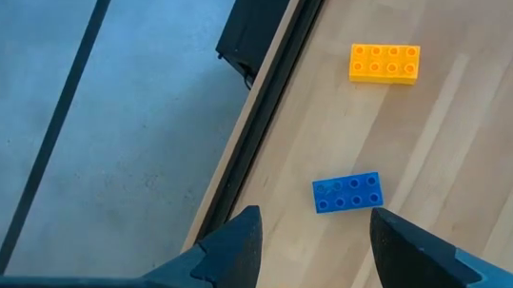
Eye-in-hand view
From the image, the width of the blue block near (348, 192) is estimated at 1.3 inches.
The blue block near (348, 192) is at a depth of 11.7 inches.
The span of the blue block near (348, 192) along its longest direction is 2.5 inches.
